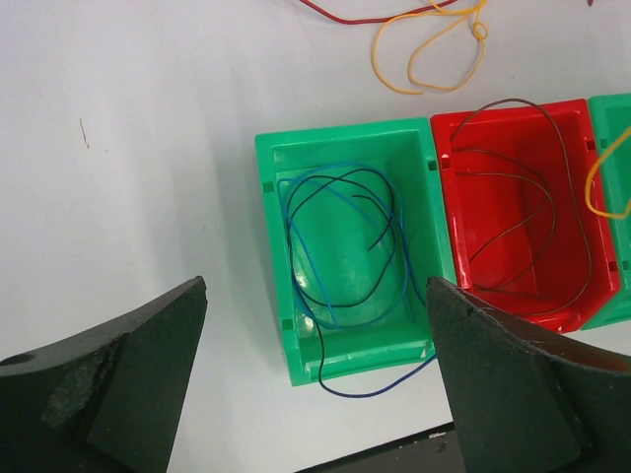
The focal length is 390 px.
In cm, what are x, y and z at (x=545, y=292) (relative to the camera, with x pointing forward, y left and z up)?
(32.9, -19.6, -4.5)

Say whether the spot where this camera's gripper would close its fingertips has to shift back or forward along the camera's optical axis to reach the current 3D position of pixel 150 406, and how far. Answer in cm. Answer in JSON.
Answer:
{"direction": "back", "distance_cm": 4.8}

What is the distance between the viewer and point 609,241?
0.894ft

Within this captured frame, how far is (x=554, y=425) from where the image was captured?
2.72 inches

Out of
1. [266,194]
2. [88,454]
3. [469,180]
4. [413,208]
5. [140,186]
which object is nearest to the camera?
[88,454]

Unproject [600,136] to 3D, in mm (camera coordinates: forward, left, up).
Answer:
(275, -203, 74)

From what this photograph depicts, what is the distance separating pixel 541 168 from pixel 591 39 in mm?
161

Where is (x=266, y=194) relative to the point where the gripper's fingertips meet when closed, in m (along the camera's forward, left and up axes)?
(0.098, 0.032, 0.047)

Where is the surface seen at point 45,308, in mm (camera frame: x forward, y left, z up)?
(301, 215, -55)

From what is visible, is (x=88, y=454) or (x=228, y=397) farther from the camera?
(x=228, y=397)

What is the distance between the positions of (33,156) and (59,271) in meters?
0.095

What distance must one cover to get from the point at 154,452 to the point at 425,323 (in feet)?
0.764

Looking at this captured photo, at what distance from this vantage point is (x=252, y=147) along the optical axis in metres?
0.325

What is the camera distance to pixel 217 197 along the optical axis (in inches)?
12.59

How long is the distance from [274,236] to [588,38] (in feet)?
1.188

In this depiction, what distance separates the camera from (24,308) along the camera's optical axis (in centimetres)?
29.9

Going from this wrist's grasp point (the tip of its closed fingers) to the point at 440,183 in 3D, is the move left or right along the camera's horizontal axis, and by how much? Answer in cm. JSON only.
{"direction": "right", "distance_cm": 8.4}

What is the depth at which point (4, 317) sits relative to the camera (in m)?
0.297

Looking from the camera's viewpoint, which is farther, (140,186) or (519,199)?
(519,199)

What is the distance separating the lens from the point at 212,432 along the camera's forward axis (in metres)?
0.311

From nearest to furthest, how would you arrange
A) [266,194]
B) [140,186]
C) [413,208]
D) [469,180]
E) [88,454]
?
[88,454] → [266,194] → [413,208] → [140,186] → [469,180]

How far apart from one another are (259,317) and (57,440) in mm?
254

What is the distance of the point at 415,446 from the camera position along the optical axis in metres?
0.329

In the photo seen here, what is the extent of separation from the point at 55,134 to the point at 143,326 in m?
0.290

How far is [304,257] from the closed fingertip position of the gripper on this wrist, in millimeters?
173

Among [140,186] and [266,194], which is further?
[140,186]

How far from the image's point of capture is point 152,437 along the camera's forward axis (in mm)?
102
